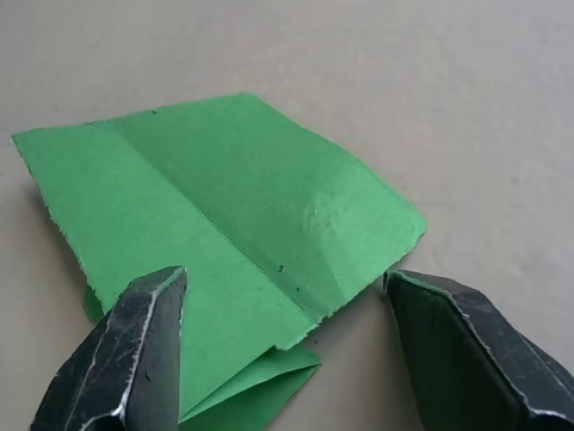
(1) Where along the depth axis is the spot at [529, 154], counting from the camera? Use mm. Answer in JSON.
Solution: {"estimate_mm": 116}
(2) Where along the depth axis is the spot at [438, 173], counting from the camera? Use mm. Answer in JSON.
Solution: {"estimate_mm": 124}
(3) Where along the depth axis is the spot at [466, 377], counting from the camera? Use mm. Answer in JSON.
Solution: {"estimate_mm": 71}
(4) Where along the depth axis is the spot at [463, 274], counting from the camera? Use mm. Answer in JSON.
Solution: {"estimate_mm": 108}
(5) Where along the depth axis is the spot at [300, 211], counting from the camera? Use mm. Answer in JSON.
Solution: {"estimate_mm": 115}
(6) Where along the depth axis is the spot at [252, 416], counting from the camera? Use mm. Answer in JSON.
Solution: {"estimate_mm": 97}
